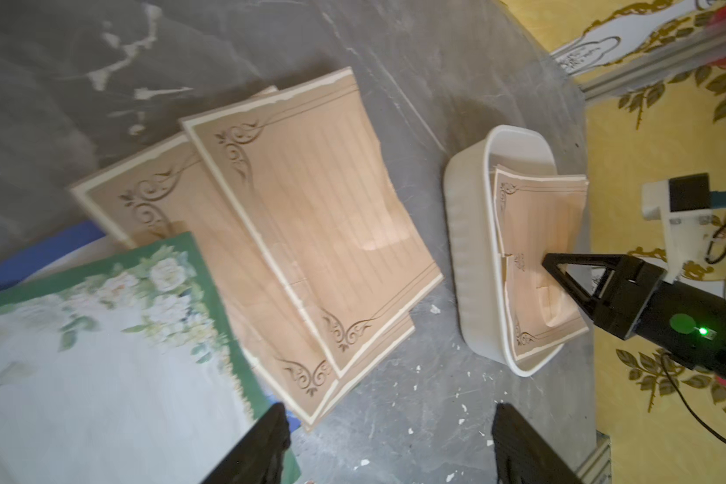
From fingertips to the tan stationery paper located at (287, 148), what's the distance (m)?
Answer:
0.177 meters
